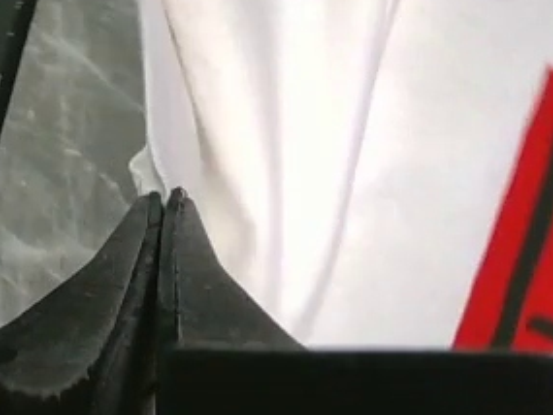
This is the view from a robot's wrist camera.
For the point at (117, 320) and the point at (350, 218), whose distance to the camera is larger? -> The point at (350, 218)
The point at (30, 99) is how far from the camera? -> 23.3 centimeters
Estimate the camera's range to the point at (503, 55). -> 23.4 centimeters
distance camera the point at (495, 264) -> 24.5 centimeters
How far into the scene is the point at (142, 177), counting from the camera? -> 23.4 centimeters
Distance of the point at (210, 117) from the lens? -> 21.3 centimeters
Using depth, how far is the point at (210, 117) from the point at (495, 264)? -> 10.0 centimeters
